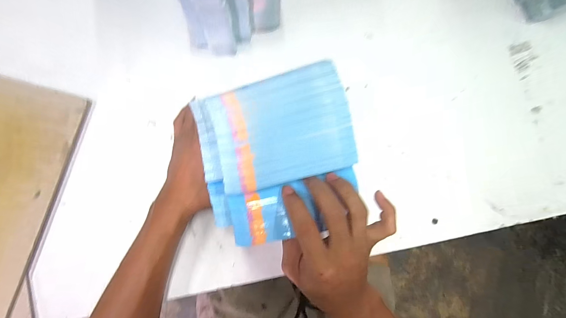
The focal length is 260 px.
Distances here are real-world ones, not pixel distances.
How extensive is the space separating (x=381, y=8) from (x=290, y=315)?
501mm

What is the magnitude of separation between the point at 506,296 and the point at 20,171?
149.4 centimetres

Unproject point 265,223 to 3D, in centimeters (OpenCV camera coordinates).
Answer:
(-1.7, 6.3, 25.0)

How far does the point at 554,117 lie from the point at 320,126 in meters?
0.39

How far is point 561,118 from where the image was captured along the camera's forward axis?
0.38 meters

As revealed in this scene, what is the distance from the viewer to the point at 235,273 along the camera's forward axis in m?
0.33

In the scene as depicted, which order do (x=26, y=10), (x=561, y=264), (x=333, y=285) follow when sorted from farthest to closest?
(x=561, y=264) → (x=26, y=10) → (x=333, y=285)

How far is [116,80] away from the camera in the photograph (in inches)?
13.99

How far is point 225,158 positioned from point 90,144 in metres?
0.23

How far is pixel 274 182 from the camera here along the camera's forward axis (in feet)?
0.78

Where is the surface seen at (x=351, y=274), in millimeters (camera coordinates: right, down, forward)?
(63, 106, 234)

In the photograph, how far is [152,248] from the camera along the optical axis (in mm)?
276

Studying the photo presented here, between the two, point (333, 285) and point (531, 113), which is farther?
point (531, 113)

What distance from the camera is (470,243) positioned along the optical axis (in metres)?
1.01

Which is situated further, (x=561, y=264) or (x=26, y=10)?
(x=561, y=264)

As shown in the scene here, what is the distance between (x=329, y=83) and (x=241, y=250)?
0.24 meters

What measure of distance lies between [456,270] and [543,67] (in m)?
0.89

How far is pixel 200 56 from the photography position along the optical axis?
36.8 centimetres

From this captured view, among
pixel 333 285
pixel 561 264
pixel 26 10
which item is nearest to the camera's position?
pixel 333 285

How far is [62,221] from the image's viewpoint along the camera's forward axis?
0.33 m

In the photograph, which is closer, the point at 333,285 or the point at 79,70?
the point at 333,285

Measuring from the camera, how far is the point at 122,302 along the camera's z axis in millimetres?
264

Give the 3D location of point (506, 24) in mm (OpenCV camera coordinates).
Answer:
(356, -215, 407)
